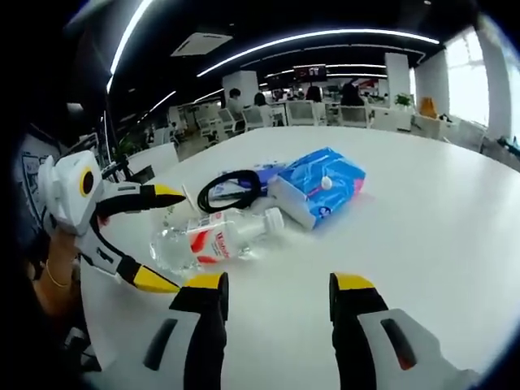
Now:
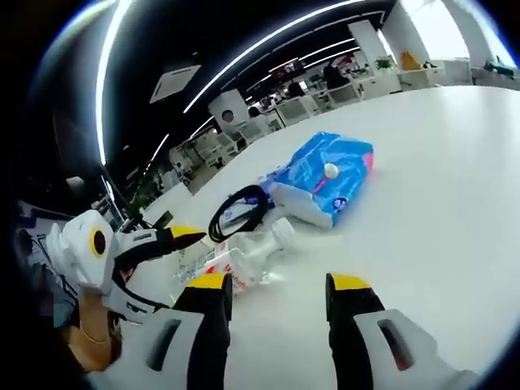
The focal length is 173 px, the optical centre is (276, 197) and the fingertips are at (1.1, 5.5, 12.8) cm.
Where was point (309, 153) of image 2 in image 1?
[313, 163]
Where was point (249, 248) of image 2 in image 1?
[241, 225]
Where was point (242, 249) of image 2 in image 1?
[236, 223]
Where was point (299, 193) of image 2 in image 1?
[296, 192]
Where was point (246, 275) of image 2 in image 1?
[233, 247]
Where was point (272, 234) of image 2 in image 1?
[263, 219]
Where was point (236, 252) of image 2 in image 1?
[231, 224]
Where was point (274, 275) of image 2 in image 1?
[253, 253]
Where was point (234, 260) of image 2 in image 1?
[227, 231]
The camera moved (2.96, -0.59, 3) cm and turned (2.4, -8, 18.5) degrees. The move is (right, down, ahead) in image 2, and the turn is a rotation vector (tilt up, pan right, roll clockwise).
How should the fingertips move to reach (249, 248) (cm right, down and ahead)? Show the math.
Match in image 1: (241, 225)
Lens distortion: small
With the camera's turn undone = (241, 225) rotated by (-2.4, 8, -18.5) degrees = (277, 238)
Disparity in x = 277 - 249 = 28 px
Pixels from centre = 277 - 276 = 1 px
Depth = (focal length * move right - pixels from centre * move ahead) / disparity = (173 * 2.96 - 1 * 3) / 28 = (512.08 - 3) / 28 = 509.08 / 28 = 18.2 cm
Right of the camera: about -2.9 cm
Down from the camera: about 5.6 cm
From the fingertips = (right, down, depth) - fingertips = (-2.9, 5.6, 18.2) - (1.1, 5.5, 12.8) = (-4.0, 0.1, 5.4) cm
Between the fingers? no
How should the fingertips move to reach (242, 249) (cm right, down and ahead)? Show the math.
Match in image 1: (236, 223)
Lens distortion: small
With the camera's turn undone = (236, 223) rotated by (-2.4, 8, -18.5) degrees = (271, 237)
Disparity in x = 271 - 242 = 29 px
Pixels from centre = 271 - 276 = -5 px
Depth = (focal length * move right - pixels from centre * move ahead) / disparity = (173 * 2.96 - (-5) * 3) / 29 = (512.08 - (-15)) / 29 = 527.08 / 29 = 18.2 cm
Right of the camera: about -3.7 cm
Down from the camera: about 5.7 cm
From the fingertips = (right, down, depth) - fingertips = (-3.7, 5.7, 18.2) - (1.1, 5.5, 12.8) = (-4.8, 0.2, 5.4) cm
Between the fingers? no
